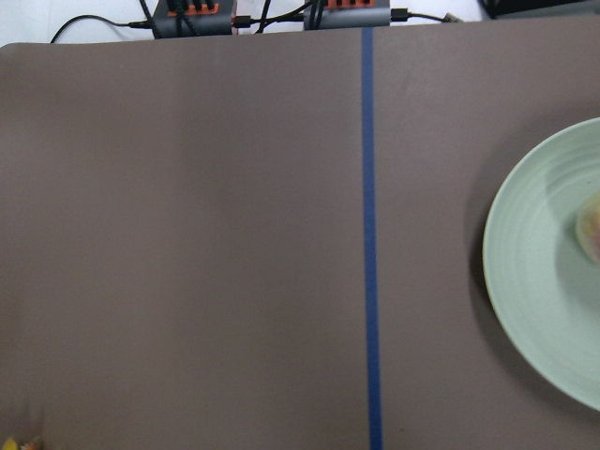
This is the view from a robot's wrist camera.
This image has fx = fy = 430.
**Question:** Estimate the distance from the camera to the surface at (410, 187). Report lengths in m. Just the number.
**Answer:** 0.37

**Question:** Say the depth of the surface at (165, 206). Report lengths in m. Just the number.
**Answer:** 0.39

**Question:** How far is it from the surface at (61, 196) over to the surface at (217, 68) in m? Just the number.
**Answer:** 0.19

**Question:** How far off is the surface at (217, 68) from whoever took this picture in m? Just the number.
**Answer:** 0.40

